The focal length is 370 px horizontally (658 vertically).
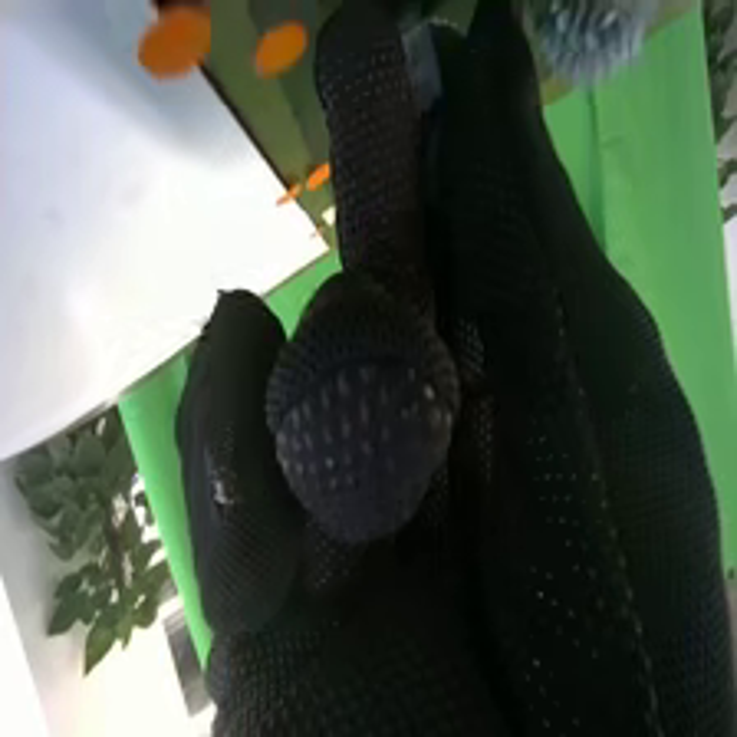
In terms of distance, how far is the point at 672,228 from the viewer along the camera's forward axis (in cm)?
103.4

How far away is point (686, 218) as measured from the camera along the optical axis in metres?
1.029

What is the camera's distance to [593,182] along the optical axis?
106.1 cm

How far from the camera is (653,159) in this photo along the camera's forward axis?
1.035m

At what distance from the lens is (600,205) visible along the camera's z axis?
3.478ft

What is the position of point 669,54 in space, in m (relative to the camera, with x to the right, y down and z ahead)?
(0.825, -0.486, 1.022)

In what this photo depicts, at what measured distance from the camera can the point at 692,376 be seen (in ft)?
3.395

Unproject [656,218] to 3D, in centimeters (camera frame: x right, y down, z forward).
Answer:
(80.2, -23.3, 103.8)

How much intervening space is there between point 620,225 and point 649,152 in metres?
0.134

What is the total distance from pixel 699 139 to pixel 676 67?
0.130 meters

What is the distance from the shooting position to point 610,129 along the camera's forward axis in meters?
1.049

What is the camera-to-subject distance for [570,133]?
3.490ft

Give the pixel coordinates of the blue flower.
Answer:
(593, 31)
